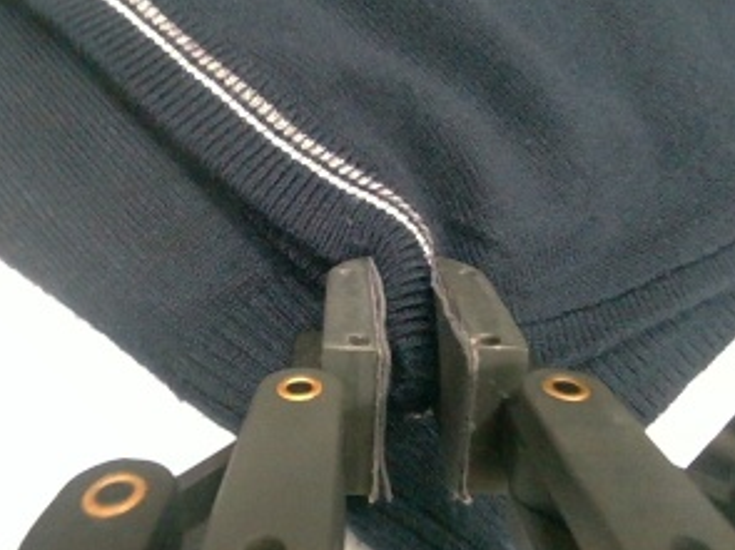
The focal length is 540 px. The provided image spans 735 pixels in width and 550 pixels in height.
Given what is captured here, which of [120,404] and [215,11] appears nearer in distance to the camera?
[120,404]

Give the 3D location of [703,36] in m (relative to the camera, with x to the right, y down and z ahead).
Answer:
(0.104, -0.074, 0.170)

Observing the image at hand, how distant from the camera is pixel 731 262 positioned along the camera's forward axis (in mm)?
129

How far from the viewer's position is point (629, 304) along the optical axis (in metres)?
0.116

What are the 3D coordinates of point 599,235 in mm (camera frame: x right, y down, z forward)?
(54, -9, 128)

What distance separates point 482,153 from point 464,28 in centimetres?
3.8

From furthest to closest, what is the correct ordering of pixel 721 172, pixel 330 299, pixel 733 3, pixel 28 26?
pixel 733 3 → pixel 721 172 → pixel 28 26 → pixel 330 299

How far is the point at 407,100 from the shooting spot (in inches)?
4.92

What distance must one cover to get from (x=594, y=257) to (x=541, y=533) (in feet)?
0.242

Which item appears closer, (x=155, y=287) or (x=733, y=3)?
(x=155, y=287)

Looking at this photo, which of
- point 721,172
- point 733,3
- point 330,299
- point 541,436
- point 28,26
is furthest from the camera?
point 733,3

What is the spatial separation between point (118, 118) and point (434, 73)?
7.5 centimetres

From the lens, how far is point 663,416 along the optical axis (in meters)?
0.113

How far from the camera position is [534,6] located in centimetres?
16.0

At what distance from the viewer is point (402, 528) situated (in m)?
0.091

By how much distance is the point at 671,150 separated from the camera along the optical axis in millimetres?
149

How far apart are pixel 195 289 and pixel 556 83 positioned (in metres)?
0.104

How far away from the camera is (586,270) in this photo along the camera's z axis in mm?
121

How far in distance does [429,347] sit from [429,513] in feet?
0.093

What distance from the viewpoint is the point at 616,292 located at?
117 millimetres

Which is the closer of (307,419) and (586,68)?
(307,419)

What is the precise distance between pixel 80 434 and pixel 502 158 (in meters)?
0.103

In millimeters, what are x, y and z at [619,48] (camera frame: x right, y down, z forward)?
(75, -67, 162)
